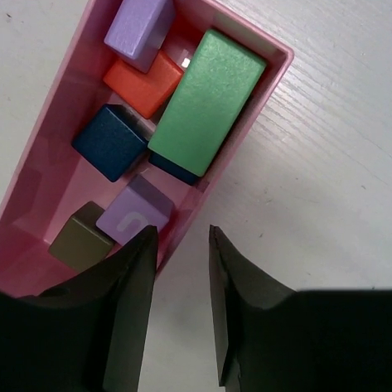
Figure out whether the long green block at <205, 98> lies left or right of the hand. Right
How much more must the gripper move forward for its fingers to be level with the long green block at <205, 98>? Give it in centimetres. 4.2 cm
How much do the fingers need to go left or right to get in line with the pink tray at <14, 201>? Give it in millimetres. 78 mm left
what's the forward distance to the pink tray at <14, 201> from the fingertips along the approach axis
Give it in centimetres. 1.0 cm
